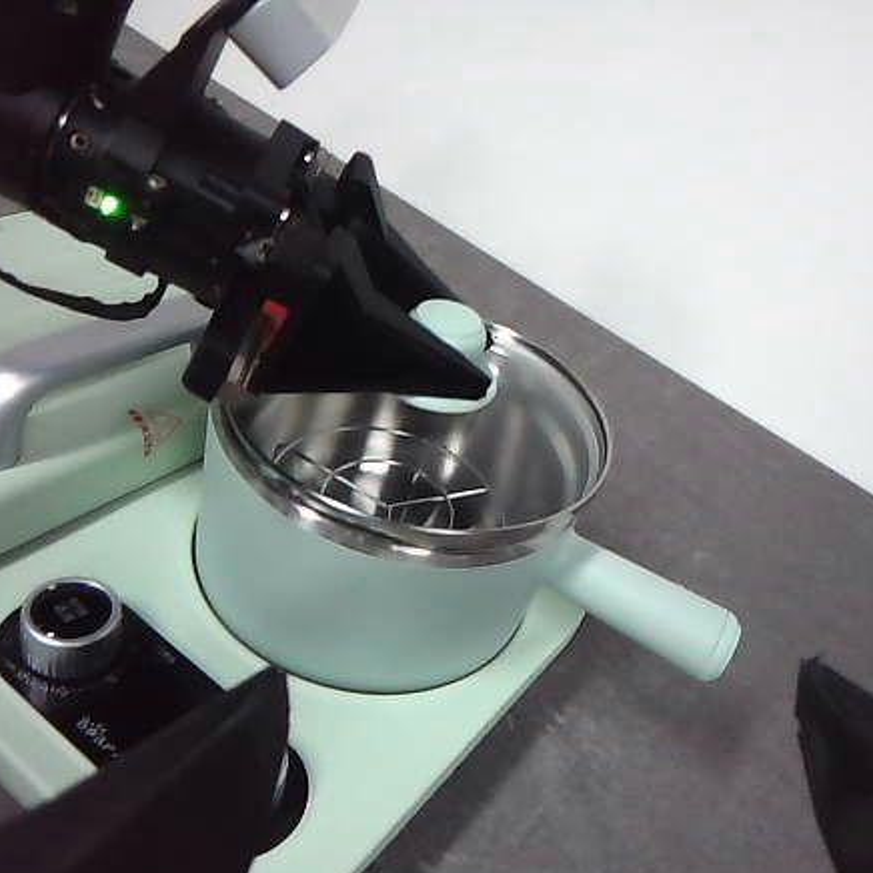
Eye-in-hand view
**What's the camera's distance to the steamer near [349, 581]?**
12.7 inches

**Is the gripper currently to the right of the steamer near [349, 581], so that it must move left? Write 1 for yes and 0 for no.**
1

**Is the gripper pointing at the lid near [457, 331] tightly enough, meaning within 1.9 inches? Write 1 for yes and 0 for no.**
1

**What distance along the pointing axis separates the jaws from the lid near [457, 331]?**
9.3 inches

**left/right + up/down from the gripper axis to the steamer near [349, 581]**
left: 2.7 inches; down: 3.1 inches

